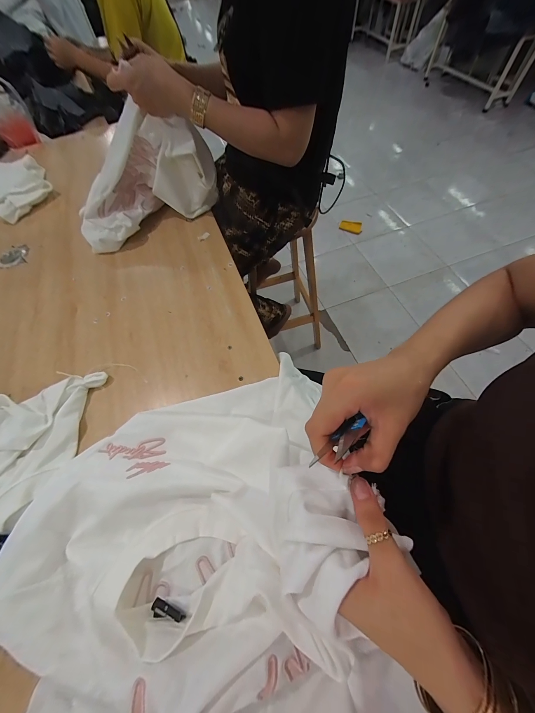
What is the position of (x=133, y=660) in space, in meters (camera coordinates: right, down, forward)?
(-0.134, 0.303, 0.261)

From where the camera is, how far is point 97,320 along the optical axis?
1.744ft

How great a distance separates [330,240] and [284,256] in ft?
1.49

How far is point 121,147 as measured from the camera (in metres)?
0.53

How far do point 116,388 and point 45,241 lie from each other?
0.47 m

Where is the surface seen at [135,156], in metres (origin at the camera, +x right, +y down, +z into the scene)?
(-0.299, -0.454, 0.595)

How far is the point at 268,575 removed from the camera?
0.24 metres

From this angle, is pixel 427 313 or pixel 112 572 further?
pixel 427 313

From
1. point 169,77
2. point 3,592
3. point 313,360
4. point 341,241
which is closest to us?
point 3,592

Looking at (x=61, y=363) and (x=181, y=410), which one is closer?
(x=181, y=410)

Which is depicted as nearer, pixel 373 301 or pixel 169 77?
pixel 169 77

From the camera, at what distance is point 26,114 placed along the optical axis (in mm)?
873

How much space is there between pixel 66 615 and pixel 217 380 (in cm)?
33.3

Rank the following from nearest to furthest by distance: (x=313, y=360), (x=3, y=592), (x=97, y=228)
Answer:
(x=3, y=592), (x=97, y=228), (x=313, y=360)

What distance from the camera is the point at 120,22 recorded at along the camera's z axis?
825 mm

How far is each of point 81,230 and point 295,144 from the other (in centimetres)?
51.8

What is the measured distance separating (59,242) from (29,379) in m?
0.36

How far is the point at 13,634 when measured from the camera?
0.917 feet

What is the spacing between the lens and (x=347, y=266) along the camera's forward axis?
5.044ft

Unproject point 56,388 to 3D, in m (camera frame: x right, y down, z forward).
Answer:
(-0.347, 0.052, 0.430)

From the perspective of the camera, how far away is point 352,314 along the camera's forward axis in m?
1.44

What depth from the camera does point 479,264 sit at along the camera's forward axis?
1.51m

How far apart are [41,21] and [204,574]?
7.964 feet
